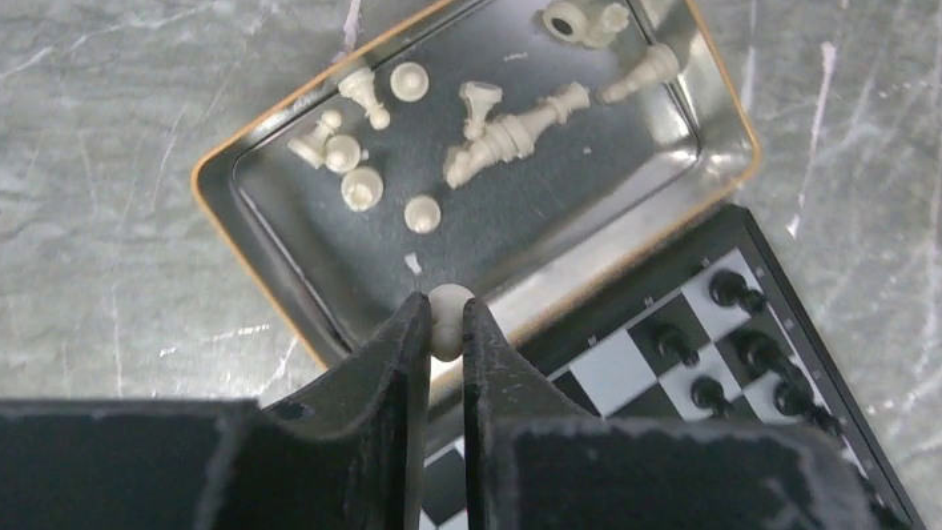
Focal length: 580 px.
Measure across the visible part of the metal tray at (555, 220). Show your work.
Real size ≈ 20.3 cm
Edges: (273, 302), (704, 28)
Apparent size = √((704 − 273)² + (302 − 28)²) = 511 px
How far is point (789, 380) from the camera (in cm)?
27.6
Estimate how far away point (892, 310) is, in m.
0.299
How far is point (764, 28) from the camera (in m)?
0.264
